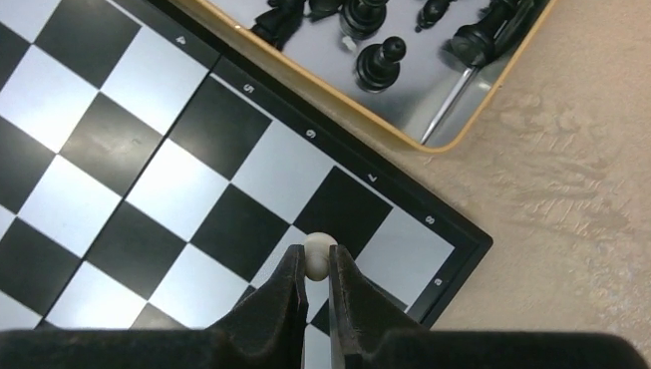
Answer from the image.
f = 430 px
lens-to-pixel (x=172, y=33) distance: 7 inches
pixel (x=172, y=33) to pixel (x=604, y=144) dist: 8 inches
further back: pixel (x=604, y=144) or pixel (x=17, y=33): pixel (x=604, y=144)
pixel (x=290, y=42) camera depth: 8 inches
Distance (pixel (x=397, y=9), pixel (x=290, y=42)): 2 inches
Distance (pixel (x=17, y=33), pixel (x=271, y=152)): 4 inches
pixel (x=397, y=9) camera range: 8 inches
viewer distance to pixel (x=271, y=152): 7 inches
